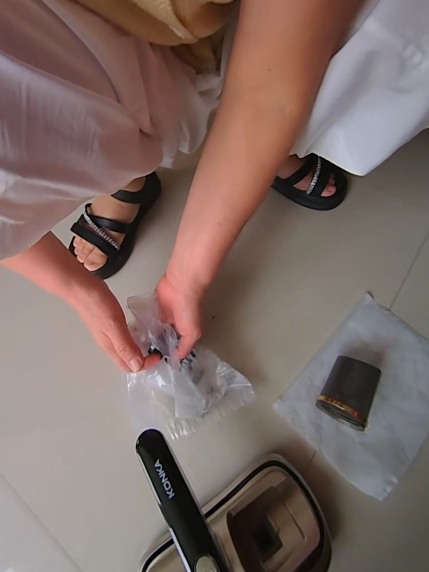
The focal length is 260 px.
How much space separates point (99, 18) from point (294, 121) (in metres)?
0.16

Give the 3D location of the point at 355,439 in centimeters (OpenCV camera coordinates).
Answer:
(20.4, 22.2, 37.6)

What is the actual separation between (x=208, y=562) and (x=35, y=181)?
34.7cm

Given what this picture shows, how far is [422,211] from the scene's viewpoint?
1.665 feet

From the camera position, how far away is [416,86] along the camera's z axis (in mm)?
205

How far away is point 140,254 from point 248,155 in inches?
13.13

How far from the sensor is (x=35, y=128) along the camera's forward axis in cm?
13.6

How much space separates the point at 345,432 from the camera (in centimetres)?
38.1

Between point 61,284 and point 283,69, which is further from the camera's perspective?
point 61,284

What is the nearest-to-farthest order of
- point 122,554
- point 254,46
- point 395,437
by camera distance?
point 254,46, point 122,554, point 395,437

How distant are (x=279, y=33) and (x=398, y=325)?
0.43 metres

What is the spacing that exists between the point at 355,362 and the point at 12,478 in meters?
0.52

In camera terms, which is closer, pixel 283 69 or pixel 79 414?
pixel 283 69

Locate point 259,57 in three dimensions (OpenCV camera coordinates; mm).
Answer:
(34, -172, 196)

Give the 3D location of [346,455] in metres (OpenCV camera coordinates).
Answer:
(0.184, 0.236, 0.363)

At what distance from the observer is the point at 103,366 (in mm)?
454

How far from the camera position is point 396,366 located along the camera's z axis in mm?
405

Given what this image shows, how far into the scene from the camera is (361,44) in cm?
19.0

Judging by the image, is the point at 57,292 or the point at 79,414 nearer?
the point at 57,292

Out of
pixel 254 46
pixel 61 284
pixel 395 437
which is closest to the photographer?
pixel 254 46

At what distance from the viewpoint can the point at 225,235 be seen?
288 millimetres

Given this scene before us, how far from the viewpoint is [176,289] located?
0.32 m

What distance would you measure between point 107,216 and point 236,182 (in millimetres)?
283
